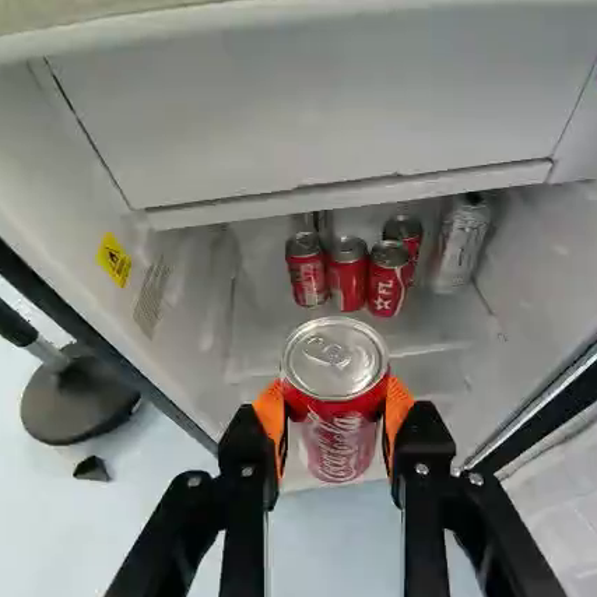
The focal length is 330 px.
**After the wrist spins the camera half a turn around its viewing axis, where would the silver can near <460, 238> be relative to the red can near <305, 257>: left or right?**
left

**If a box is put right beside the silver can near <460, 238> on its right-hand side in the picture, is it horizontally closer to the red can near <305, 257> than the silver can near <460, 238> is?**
no

